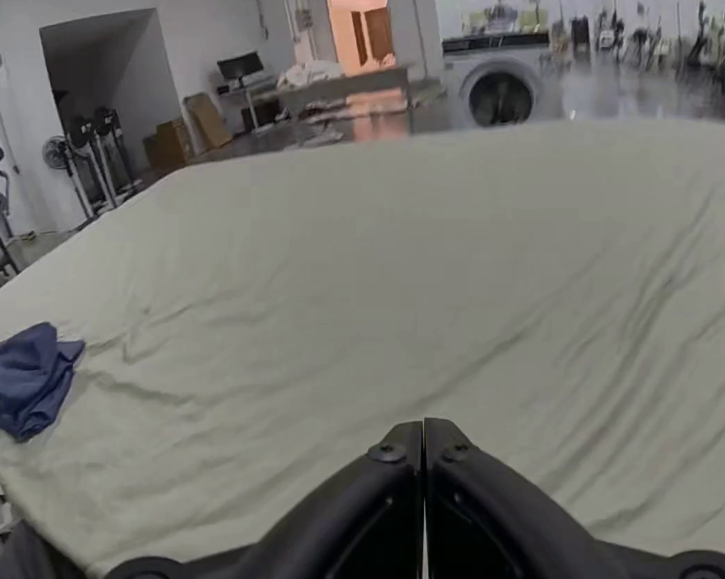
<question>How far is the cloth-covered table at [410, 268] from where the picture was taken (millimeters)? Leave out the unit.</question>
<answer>494</answer>
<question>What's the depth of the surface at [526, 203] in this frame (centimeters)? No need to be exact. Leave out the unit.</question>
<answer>56</answer>
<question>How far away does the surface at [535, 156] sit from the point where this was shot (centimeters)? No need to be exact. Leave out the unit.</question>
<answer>73</answer>
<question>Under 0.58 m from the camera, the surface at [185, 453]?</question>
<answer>yes</answer>
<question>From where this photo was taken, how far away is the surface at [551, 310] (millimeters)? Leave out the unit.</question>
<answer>363</answer>
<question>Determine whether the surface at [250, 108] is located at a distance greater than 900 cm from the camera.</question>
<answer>no</answer>
